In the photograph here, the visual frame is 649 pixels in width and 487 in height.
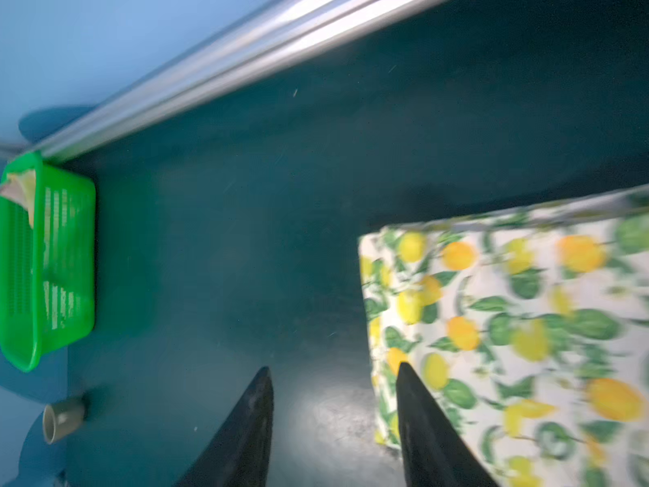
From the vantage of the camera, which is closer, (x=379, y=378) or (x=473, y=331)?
(x=473, y=331)

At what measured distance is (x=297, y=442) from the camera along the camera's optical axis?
0.319m

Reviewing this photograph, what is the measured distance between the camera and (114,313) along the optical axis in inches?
21.50

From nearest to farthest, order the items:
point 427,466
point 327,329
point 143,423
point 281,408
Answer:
point 427,466
point 327,329
point 281,408
point 143,423

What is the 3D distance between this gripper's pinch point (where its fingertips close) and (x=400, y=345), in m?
0.138

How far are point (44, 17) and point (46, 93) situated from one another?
0.196 meters

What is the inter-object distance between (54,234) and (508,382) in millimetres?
692

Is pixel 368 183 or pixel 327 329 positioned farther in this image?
pixel 327 329

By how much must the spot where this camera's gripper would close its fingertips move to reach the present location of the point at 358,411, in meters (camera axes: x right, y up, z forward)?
(0.034, -0.109, 0.182)

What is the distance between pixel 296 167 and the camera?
312mm

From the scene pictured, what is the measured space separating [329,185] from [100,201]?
0.563 m

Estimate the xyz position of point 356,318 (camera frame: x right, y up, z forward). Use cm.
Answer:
(3.2, -6.9, 27.8)

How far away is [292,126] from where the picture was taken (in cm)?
31.4

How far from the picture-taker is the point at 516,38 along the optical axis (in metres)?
0.200

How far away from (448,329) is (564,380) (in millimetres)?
66

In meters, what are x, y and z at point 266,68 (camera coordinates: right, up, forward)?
(-0.054, 0.154, 0.247)

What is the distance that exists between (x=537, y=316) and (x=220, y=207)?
0.362 meters

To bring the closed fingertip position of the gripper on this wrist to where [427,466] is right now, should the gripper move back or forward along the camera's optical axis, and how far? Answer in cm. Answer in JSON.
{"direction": "back", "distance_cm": 2.4}

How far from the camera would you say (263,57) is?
0.782 ft

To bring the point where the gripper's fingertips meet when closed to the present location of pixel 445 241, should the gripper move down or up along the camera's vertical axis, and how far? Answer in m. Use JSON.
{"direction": "up", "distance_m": 0.047}

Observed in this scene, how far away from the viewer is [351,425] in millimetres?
283

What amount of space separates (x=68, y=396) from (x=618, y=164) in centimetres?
100.5

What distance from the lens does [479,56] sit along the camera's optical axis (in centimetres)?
21.4

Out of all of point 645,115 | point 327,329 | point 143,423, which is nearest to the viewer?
point 645,115

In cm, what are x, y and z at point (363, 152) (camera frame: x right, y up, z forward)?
(3.9, 8.6, 26.9)

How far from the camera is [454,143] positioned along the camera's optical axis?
22.5cm

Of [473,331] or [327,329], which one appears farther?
[327,329]
